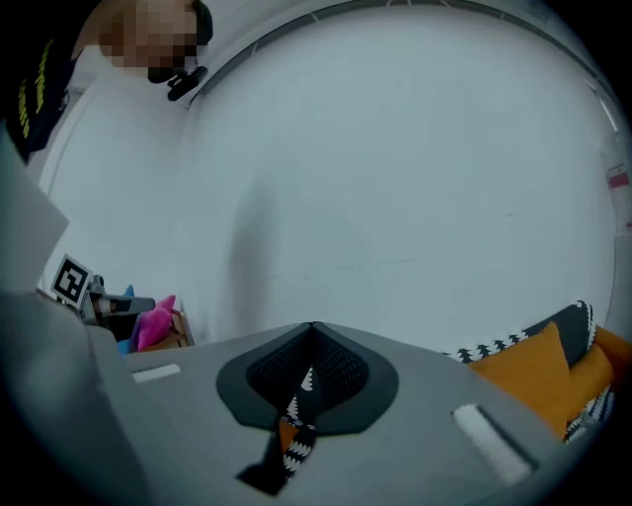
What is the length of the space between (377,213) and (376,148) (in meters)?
0.193

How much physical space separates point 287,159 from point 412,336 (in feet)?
2.227

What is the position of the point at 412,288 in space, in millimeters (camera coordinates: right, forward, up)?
(251, 343, -97)

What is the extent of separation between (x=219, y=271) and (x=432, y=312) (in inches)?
32.91

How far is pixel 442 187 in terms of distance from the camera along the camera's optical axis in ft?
0.979

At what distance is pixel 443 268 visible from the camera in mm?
309

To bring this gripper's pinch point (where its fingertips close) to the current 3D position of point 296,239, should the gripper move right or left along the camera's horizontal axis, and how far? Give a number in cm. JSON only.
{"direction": "left", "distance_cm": 5.3}

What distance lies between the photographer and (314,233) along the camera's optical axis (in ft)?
1.453

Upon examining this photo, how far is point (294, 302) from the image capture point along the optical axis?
1.581ft

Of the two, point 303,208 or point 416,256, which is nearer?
point 416,256

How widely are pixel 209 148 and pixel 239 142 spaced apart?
306 millimetres

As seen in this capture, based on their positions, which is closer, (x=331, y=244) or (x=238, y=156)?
(x=331, y=244)

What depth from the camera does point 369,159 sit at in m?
0.368

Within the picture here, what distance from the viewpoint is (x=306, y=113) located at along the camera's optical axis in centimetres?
43.4

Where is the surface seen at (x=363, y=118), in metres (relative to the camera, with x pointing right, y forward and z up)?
(0.150, 0.361, 0.412)

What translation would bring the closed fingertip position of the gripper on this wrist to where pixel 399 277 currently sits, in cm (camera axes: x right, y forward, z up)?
(22.5, 24.9, -1.6)

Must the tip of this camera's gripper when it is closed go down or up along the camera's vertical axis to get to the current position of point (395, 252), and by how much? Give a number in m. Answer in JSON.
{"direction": "up", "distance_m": 0.048}

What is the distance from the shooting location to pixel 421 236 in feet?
1.083

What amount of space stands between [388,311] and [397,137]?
489mm

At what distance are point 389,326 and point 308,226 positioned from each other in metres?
0.375

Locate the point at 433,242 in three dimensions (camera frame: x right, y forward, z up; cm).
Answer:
(29.5, 31.9, 2.0)

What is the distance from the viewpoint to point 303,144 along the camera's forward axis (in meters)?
0.443

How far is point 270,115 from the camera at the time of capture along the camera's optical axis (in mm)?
498

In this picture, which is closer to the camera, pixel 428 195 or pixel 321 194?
pixel 428 195

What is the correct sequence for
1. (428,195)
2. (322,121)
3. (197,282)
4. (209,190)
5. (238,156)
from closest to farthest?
1. (428,195)
2. (322,121)
3. (238,156)
4. (209,190)
5. (197,282)

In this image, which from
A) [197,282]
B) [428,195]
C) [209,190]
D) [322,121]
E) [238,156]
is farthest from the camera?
[197,282]

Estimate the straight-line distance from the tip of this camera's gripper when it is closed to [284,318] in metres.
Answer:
0.451
